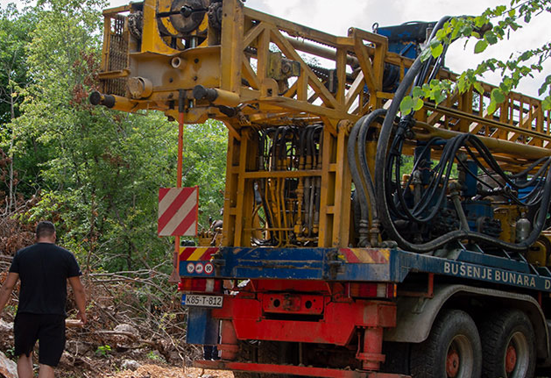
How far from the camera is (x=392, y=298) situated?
9.39 meters

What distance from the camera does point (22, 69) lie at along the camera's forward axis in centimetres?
3116

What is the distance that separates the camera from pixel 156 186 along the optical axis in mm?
19089

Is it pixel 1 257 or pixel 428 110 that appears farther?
pixel 1 257

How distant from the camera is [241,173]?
34.2 ft

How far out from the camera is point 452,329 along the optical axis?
1003cm

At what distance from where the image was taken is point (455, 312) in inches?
401

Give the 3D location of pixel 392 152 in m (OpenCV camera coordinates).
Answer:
(1.15, -0.36, 10.21)

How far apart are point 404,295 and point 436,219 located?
1301 mm

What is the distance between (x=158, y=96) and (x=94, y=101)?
0.67m

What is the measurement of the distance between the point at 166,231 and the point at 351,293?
1895 mm

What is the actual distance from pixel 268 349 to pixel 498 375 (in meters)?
2.39

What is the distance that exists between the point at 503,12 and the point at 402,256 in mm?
3547

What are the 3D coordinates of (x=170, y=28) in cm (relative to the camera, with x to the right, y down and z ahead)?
(-97, -146, 912)

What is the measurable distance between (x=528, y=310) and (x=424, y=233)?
1.82 metres

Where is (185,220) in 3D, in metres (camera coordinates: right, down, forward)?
(-0.88, 0.30, 9.61)

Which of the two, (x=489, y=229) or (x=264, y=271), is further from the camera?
(x=489, y=229)

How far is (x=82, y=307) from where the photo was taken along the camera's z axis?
28.6 ft

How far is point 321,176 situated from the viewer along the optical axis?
32.7 feet

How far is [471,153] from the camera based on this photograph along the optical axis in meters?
11.3

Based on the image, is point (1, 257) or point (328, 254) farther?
point (1, 257)
